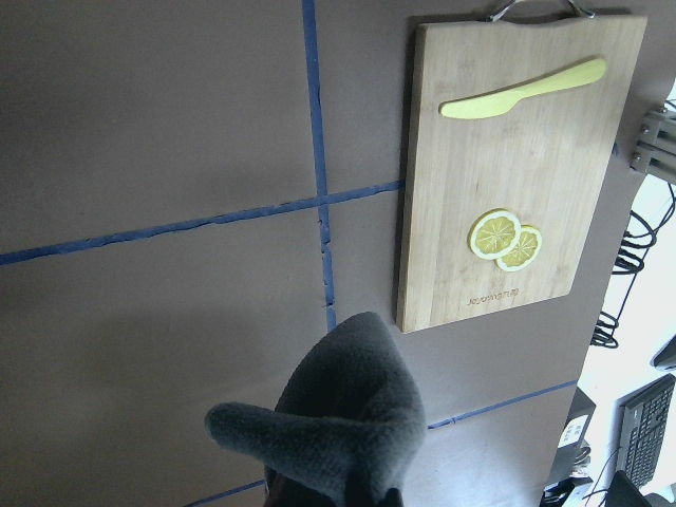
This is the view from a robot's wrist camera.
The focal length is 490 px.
As for the spot at column 659, row 38 and the spot at column 63, row 129, the farther away is the spot at column 659, row 38.
The spot at column 167, row 245 and the spot at column 42, row 330 are 13.5 cm apart.
Straight-line distance, the spot at column 627, row 464 to the spot at column 659, row 38: 112.3 cm.
In this image, the spot at column 627, row 464 is behind the spot at column 167, row 245 by roughly 79.5 cm.
Comparing the spot at column 604, row 42 with the spot at column 602, row 446, the nearer to the camera is the spot at column 604, row 42.
The distance between the lens and the spot at column 42, row 330 is 43.9 cm.
The spot at column 63, row 129 lies at a distance from the spot at column 604, row 42 of about 47.7 cm.
